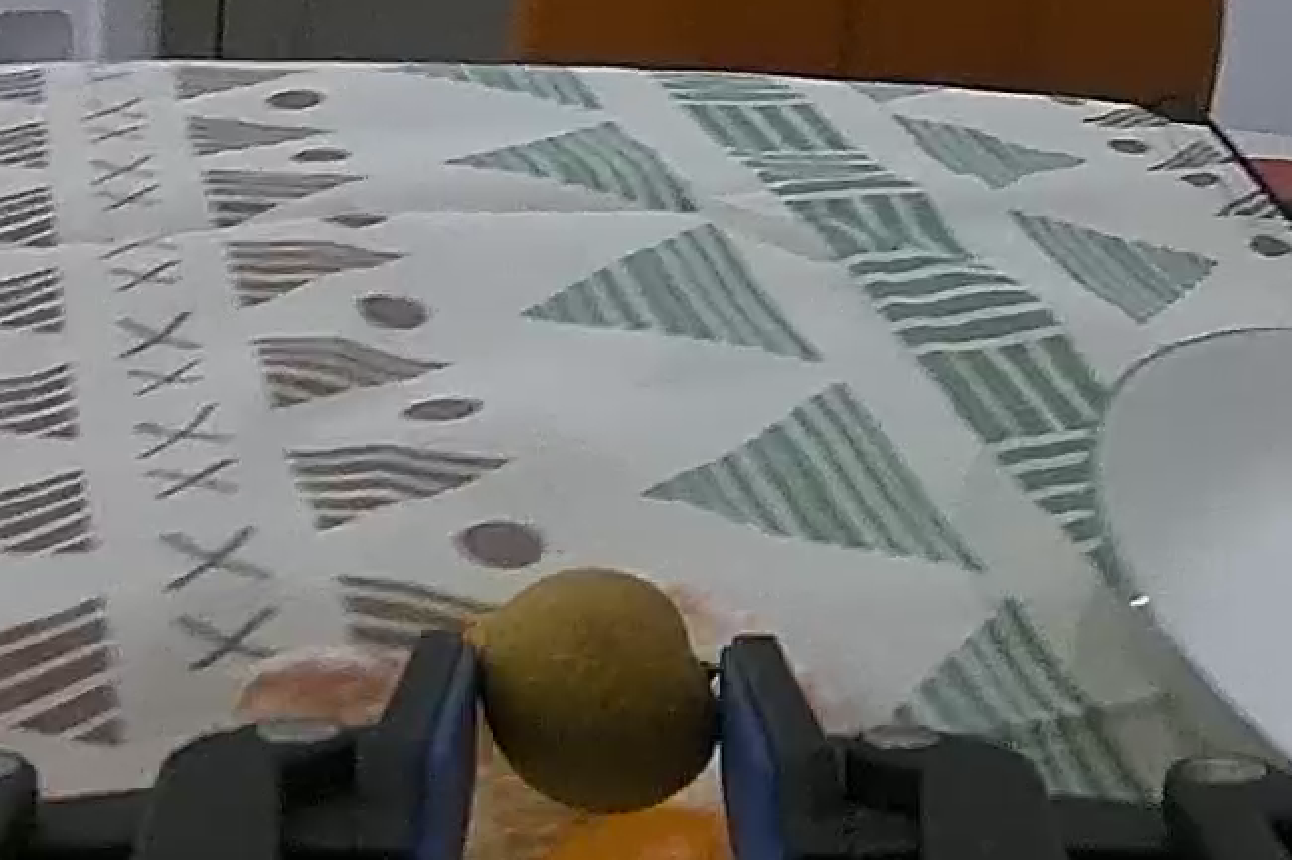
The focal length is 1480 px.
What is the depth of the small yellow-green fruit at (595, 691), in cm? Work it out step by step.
Physical size ≈ 2.5 cm
Edge pixels: (571, 571), (619, 811)
Size in pixels = √((619 − 571)² + (811 − 571)²) = 245 px
Distance = focal length × physical size / size in pixels = 1480 × 2.5 / 245 = 15.1 cm
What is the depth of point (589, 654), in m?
0.142
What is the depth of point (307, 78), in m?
0.515
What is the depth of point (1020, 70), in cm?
89.5
